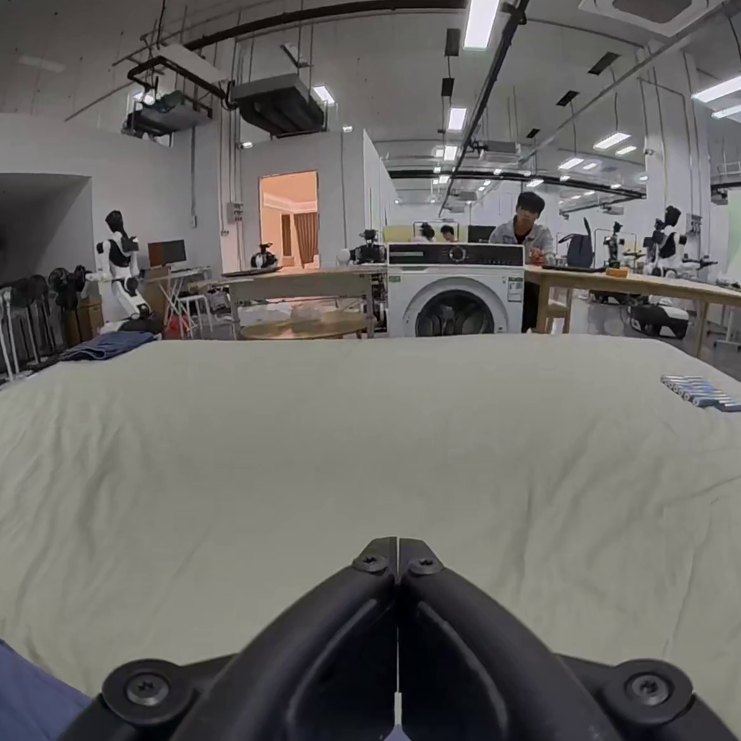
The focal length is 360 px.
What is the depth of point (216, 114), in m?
4.538
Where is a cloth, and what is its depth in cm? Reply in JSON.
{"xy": [105, 347], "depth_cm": 87.0}
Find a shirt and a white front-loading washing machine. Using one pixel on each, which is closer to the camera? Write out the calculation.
Shirt: at (538, 238), depth ~ 229.7 cm
White front-loading washing machine: at (445, 289), depth ~ 147.8 cm
Compare the depths: 147.8 < 229.7
Closer to the camera: white front-loading washing machine
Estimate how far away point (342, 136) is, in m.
5.353
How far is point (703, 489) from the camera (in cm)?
32.5
